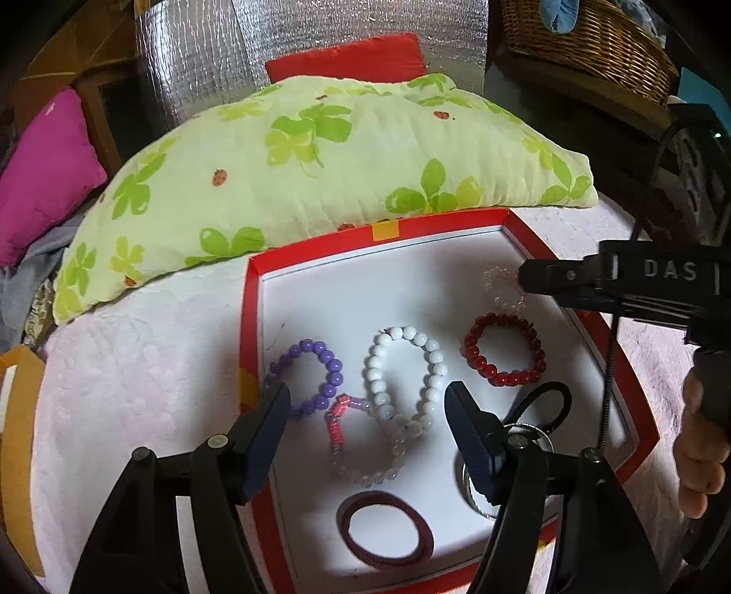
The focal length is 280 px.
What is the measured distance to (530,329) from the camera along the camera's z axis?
0.614 feet

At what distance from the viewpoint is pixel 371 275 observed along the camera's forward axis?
0.238m

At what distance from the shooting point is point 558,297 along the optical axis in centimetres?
12.0

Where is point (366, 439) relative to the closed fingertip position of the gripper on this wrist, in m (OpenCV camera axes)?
(0.001, 0.042, 0.027)

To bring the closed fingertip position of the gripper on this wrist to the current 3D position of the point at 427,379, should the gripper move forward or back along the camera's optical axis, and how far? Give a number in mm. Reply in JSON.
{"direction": "forward", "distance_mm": 48}

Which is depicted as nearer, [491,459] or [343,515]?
[491,459]

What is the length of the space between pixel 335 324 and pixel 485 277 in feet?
0.446

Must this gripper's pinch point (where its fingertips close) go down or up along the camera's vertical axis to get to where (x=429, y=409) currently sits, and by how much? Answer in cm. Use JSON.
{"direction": "down", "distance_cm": 2.5}

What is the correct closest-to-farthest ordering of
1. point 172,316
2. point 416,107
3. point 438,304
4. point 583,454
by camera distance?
point 583,454 → point 438,304 → point 172,316 → point 416,107

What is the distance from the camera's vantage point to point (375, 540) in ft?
0.388

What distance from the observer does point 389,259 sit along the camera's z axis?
0.812 feet

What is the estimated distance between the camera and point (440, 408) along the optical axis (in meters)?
0.165

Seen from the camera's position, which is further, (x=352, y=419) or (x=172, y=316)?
(x=172, y=316)

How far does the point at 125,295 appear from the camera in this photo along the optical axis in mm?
270

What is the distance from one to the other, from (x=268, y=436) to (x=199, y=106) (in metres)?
0.921

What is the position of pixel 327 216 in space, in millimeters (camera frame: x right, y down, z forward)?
(-38, -96, 267)

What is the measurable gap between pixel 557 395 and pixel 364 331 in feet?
0.496

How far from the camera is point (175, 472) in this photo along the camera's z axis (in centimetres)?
6.1

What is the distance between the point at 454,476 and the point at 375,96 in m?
0.435

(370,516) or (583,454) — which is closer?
(583,454)

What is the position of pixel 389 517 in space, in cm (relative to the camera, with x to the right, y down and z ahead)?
(1.4, 11.5, 12.6)

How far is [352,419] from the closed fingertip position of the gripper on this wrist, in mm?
48

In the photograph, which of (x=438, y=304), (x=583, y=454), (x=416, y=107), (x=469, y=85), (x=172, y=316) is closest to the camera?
(x=583, y=454)

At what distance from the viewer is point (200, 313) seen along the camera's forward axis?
0.238m

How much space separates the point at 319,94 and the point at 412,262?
30.8 centimetres

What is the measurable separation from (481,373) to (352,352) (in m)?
0.091

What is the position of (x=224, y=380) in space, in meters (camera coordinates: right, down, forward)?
(-0.108, 0.052, 0.192)
